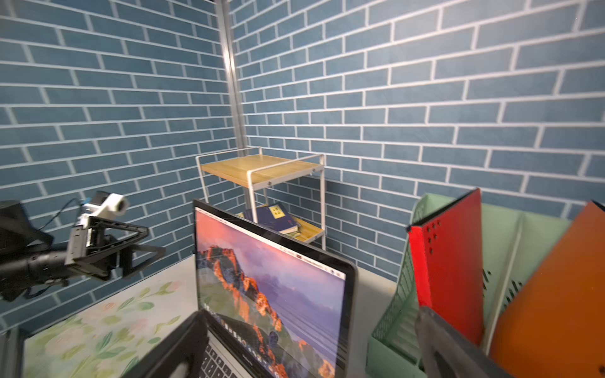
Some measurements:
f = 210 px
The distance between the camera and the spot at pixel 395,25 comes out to 477 mm.
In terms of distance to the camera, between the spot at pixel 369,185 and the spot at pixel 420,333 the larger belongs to the spot at pixel 369,185.
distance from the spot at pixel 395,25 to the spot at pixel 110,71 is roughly 761 mm
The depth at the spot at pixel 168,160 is 750 mm.
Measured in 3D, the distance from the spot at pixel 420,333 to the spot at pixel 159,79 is 885 mm.
